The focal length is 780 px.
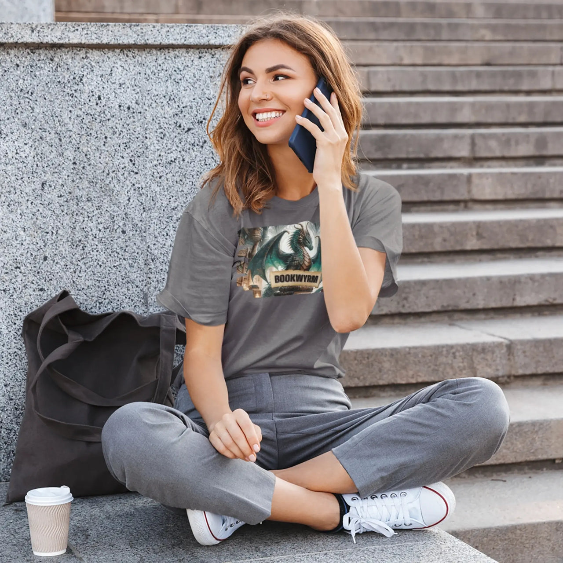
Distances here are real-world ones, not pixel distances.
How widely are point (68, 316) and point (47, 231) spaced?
0.34m

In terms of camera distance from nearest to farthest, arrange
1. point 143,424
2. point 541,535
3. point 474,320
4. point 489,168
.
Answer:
point 143,424
point 541,535
point 474,320
point 489,168

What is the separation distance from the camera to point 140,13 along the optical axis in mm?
6395

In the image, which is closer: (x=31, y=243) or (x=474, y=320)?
(x=31, y=243)

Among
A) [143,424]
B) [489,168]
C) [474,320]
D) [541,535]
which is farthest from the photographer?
[489,168]

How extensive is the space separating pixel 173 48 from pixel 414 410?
1590 mm

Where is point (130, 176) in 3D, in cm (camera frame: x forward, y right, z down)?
(289, -56, -39)

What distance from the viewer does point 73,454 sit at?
2582mm

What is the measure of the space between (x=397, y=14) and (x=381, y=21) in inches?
18.4

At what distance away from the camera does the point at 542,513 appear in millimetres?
2734

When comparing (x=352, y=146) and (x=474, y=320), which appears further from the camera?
(x=474, y=320)

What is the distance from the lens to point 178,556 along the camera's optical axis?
2119mm

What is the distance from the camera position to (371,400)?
329cm

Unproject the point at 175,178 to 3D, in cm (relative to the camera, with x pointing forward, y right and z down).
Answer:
(294, -40, -39)

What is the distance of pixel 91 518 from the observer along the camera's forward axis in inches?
95.7

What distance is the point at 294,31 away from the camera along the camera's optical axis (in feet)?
7.74

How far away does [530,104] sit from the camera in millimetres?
5211

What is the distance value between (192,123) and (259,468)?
1.38 m

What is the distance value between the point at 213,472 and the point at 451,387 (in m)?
0.73

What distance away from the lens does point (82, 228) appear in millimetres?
2877

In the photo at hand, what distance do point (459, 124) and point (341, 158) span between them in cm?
301

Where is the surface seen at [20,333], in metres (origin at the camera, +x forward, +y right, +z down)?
(2.85, -0.95, 0.19)

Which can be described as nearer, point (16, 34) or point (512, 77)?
point (16, 34)
